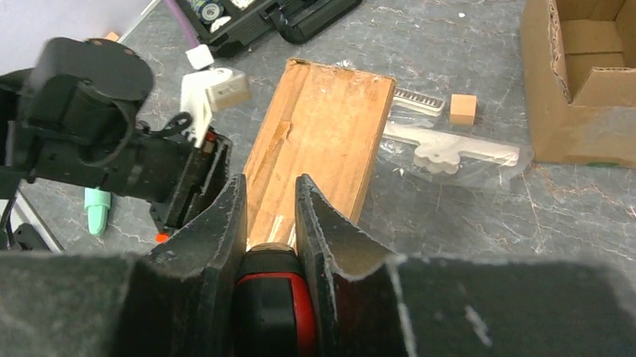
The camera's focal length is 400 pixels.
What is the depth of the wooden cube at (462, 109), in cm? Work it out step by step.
Real span ~ 3.4 cm
Opposite edges: (461, 125), (463, 94)
Apparent span = sqrt((463 - 461)**2 + (125 - 94)**2) = 31 px
Distance from the camera = focal length * real span / apparent span = 400 * 3.4 / 31 = 43.9 cm
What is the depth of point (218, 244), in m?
0.08
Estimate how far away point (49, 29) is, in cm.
67.1
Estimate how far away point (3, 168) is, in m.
0.26
